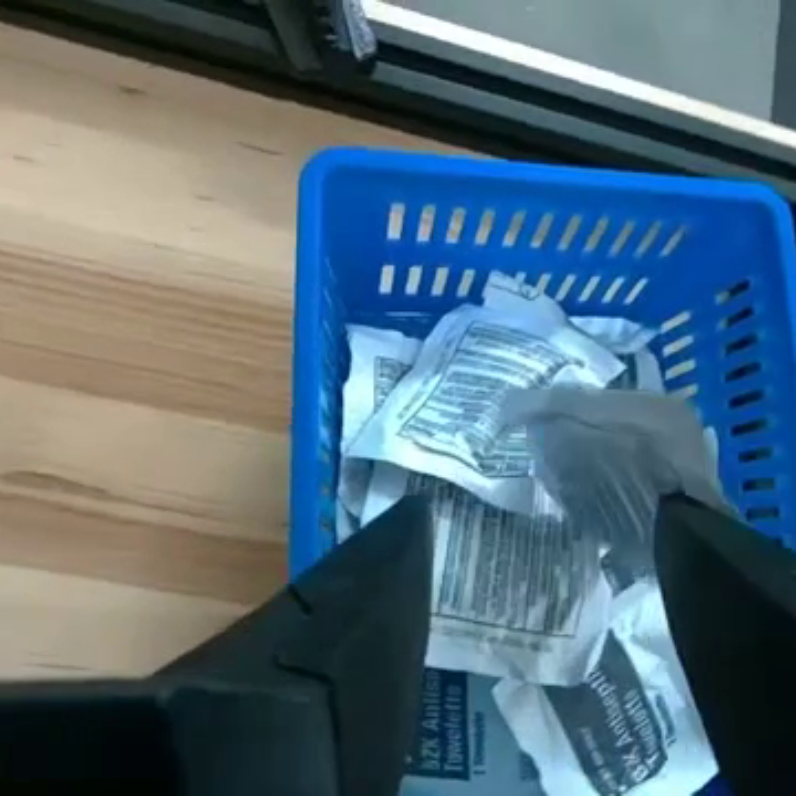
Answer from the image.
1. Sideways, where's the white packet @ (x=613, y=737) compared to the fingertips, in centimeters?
1.5 centimetres right.
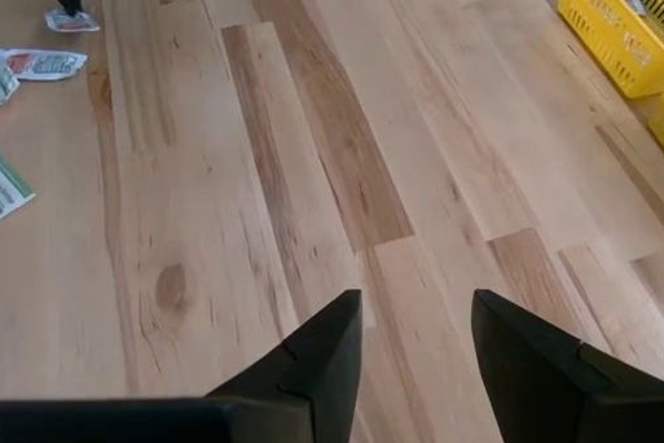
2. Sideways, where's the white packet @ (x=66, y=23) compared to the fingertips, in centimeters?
27.0 centimetres left.
